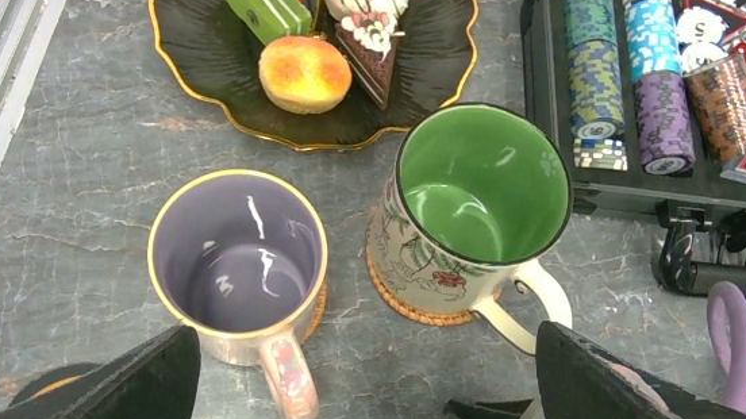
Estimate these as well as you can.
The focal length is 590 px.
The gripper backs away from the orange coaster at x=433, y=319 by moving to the left.
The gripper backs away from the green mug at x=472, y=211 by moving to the left.
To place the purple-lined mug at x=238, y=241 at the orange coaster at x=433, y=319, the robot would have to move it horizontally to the right in the image.
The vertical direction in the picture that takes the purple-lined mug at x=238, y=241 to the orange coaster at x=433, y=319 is down.
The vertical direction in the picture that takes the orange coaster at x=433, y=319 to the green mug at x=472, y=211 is up.
